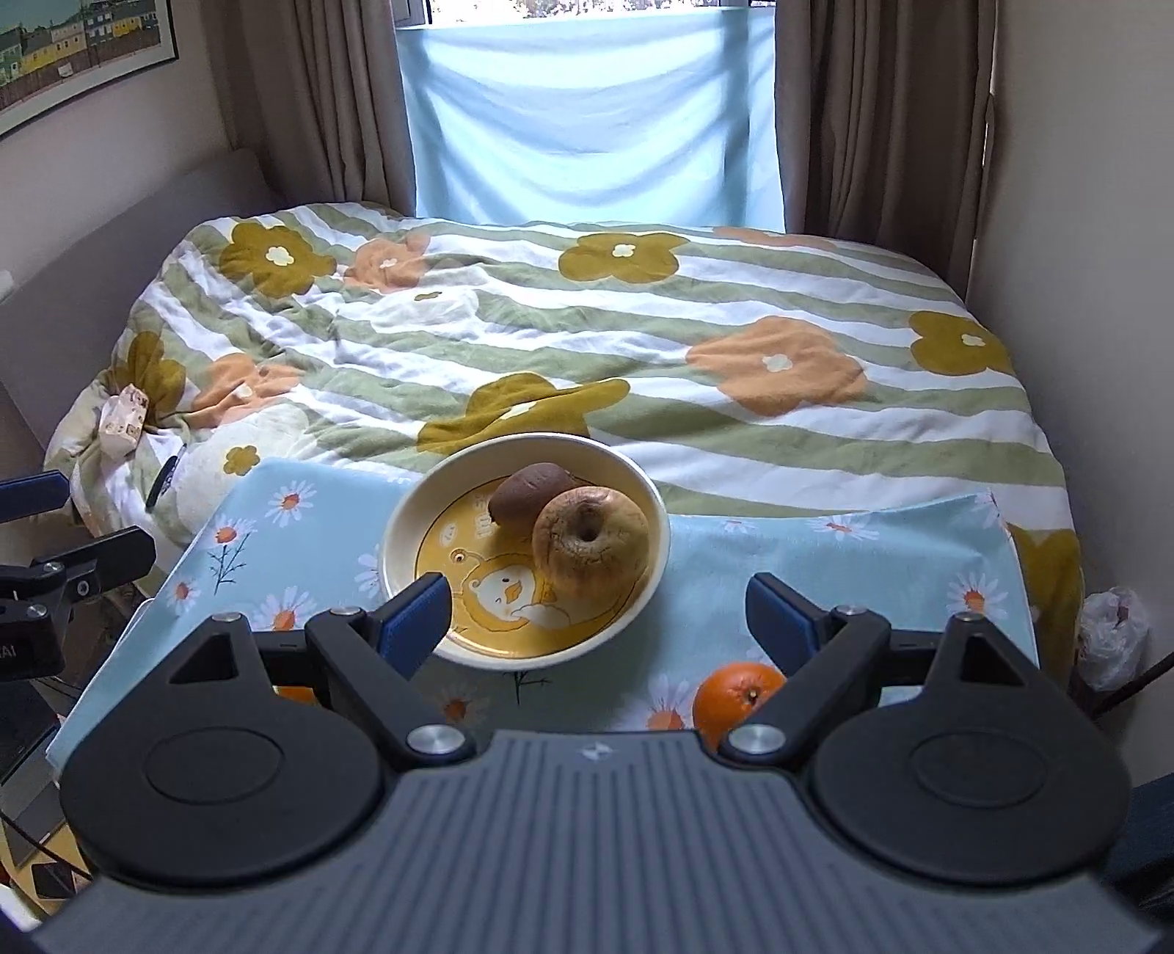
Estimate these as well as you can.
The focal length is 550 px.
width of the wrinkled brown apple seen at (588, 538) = 7.1 cm
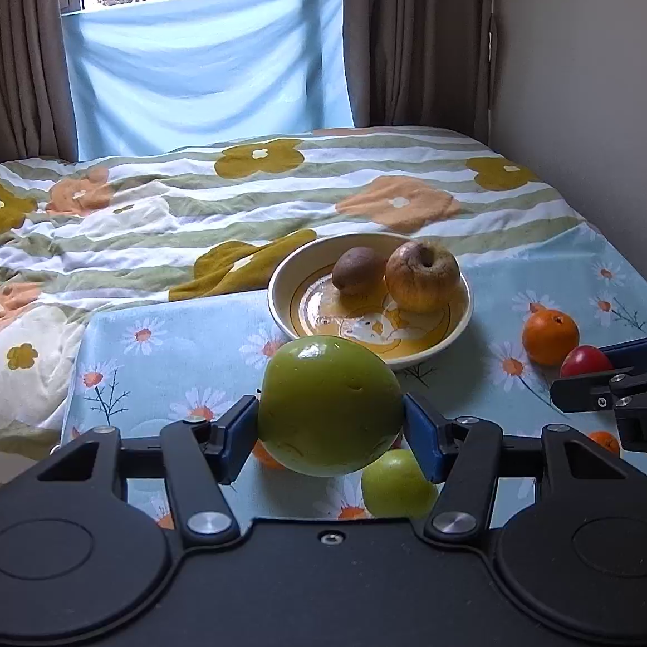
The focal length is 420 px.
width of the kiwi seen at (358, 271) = 5.8 cm
